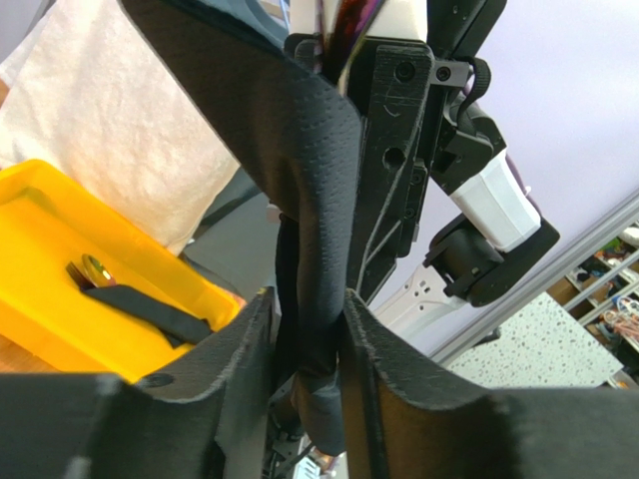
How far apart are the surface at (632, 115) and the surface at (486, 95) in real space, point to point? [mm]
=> 245
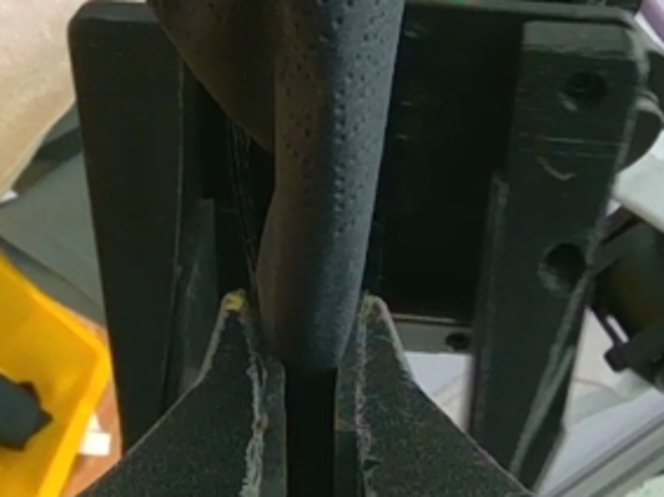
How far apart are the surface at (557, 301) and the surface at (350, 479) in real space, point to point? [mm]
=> 114
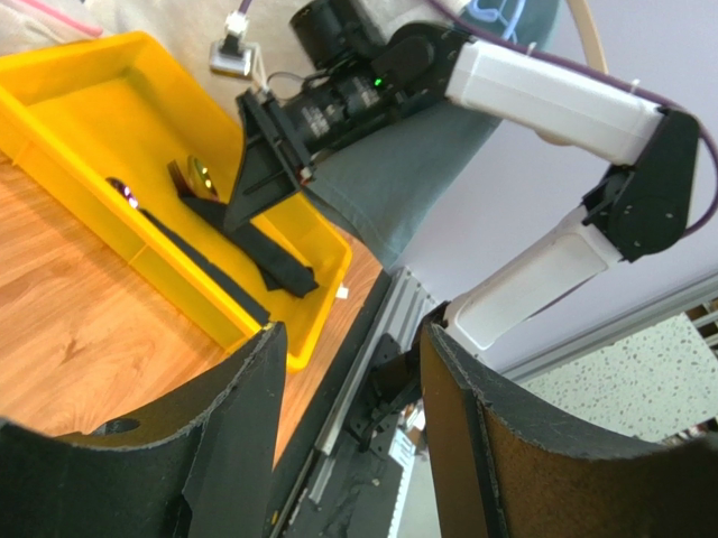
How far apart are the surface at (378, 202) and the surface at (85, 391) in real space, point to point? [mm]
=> 366
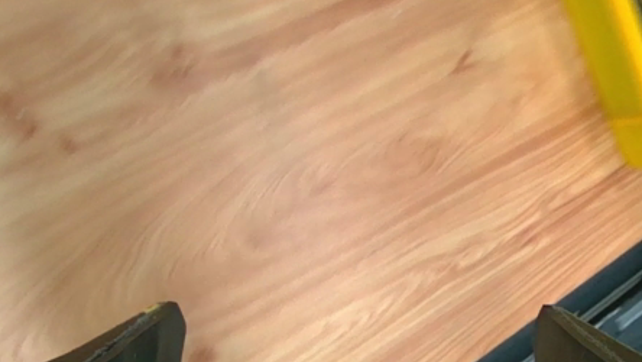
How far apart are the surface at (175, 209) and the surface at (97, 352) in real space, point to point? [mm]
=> 261
